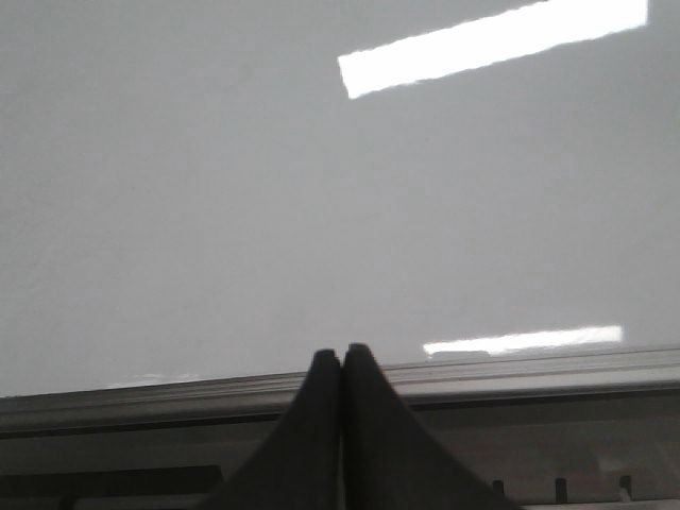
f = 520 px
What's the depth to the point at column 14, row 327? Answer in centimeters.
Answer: 35.4 centimeters
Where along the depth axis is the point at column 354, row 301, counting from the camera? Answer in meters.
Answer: 0.302 meters
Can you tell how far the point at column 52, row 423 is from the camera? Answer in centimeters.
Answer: 33.1 centimeters
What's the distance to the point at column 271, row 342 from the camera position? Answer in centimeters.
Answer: 30.9 centimeters
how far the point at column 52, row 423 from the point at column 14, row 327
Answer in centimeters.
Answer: 7.2 centimeters
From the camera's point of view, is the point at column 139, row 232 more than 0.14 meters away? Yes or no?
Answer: yes
